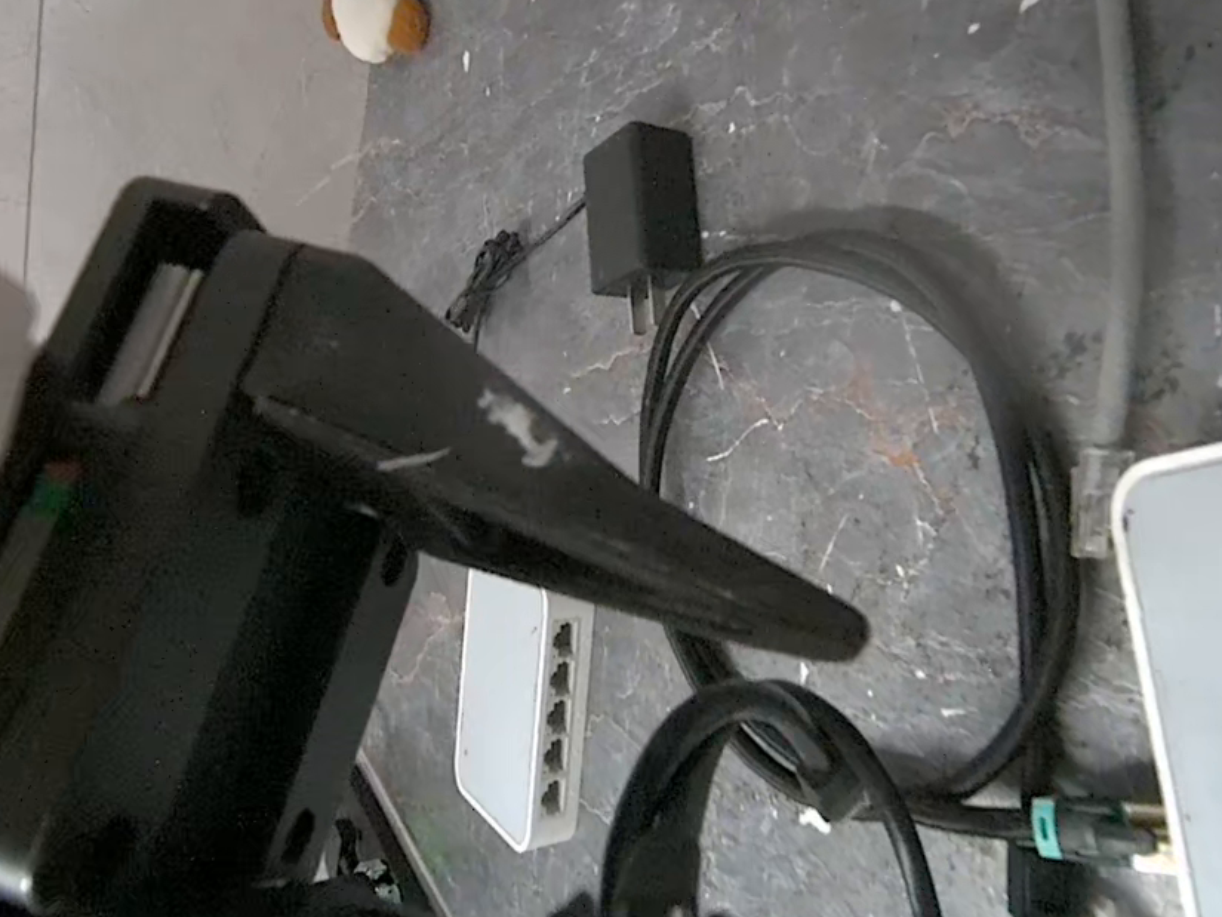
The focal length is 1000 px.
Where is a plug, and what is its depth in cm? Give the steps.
Position in the image: (637, 171)
Endpoints: (587, 232), (700, 222)
Apparent size = √((700 - 587)² + (232 - 222)²) = 113 px
True size ≈ 4.0 cm
Depth = focal length · true size / apparent size = 1000 · 4.0 / 113 = 35.4 cm
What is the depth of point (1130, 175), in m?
0.215
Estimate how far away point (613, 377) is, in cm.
38.6
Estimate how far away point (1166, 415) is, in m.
0.212
